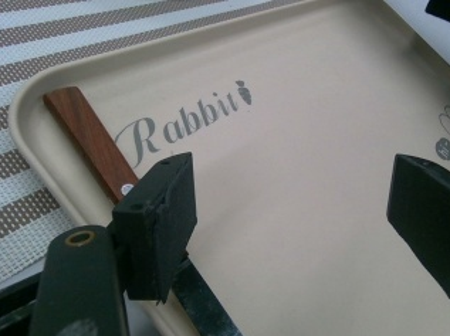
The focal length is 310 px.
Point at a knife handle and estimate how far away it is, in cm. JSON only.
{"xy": [66, 102], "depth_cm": 14.0}
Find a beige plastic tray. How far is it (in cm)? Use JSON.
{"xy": [314, 272], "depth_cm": 16.2}
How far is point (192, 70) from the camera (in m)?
0.195
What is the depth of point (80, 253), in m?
0.062
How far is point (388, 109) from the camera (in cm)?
26.7
